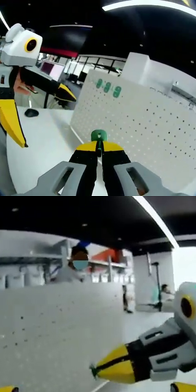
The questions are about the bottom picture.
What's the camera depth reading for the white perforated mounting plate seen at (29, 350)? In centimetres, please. 27.5
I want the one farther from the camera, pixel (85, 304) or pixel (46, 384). pixel (85, 304)
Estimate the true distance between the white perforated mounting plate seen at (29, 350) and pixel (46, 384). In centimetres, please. 10.4
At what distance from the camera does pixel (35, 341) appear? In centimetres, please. 28.9
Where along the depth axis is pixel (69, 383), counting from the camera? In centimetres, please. 34.9
